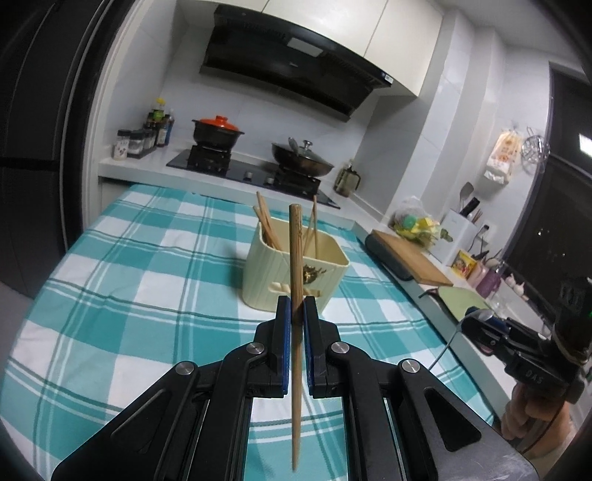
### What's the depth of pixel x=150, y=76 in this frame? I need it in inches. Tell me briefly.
It's about 25.3 inches away.

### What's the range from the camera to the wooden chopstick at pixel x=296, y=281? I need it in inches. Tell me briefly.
Around 5.1 inches.

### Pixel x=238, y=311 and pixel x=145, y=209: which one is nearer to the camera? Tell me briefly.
Looks like pixel x=238, y=311.

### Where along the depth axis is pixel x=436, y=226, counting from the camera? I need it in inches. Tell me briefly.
34.8 inches.

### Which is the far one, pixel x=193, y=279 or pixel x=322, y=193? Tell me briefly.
That's pixel x=322, y=193.

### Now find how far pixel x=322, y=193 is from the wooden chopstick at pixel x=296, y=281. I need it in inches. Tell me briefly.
Looks like 41.5 inches.

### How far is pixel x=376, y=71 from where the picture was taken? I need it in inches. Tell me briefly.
I'd estimate 31.3 inches.

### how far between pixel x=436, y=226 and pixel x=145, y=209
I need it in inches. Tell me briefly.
Around 43.2 inches, point to point.

